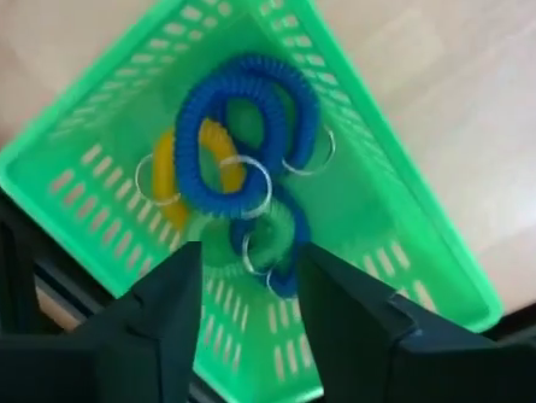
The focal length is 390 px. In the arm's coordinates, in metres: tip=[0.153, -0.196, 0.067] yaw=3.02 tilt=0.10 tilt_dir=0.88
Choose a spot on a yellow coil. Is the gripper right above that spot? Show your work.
Yellow coil: pixel (215, 138)
Where the gripper would land: (244, 186)
Gap right in the image ≈ -0.012 m
Gap up in the image ≈ 0.017 m
Image right, in the arm's axes = (cos(yaw), sin(yaw)) = (cos(3.02), sin(3.02)) = (-0.993, 0.121)
Image up, in the arm's axes = (-sin(yaw), cos(yaw)) = (-0.121, -0.993)
Move = gap right × image right + gap up × image up = -0.012 × (-0.993, 0.121) + 0.017 × (-0.121, -0.993) = (0.010, -0.018) m
New position = tip + move = (0.153, -0.196) + (0.010, -0.018) = (0.163, -0.214) m
Distance to move = √(0.010² + (-0.018)²) = 0.021 m
Lined up (within 0.02 m)? 0.021 ≥ 0.02, so no
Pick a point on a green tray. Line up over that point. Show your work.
Green tray: pixel (230, 12)
Where the gripper would land: (244, 186)
Gap right in the image ≈ -0.007 m
Gap up in the image ≈ 0.063 m
Image right, in the arm's axes = (cos(yaw), sin(yaw)) = (cos(3.02), sin(3.02)) = (-0.993, 0.121)
Image up, in the arm's axes = (-sin(yaw), cos(yaw)) = (-0.121, -0.993)
Move = gap right × image right + gap up × image up = -0.007 × (-0.993, 0.121) + 0.063 × (-0.121, -0.993) = (-0.001, -0.063) m
New position = tip + move = (0.153, -0.196) + (-0.001, -0.063) = (0.152, -0.259) m
Distance to move = √((-0.001)² + (-0.063)²) = 0.063 m
Already lined up (within 0.02 m)? 0.063 ≥ 0.02, so no
